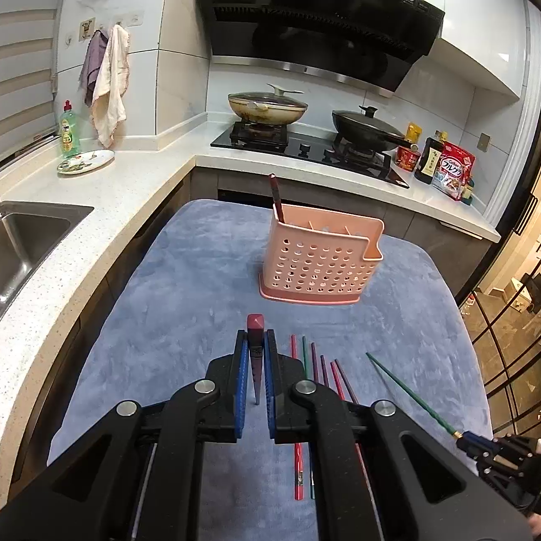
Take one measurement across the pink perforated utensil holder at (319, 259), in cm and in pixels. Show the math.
True span ≈ 15.7 cm
Edge pixels: (315, 303), (329, 210)
Apparent span = sqrt((329 - 315)^2 + (303 - 210)^2) = 94 px
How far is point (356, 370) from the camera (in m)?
0.344
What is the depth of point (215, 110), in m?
1.145
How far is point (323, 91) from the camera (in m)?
1.013
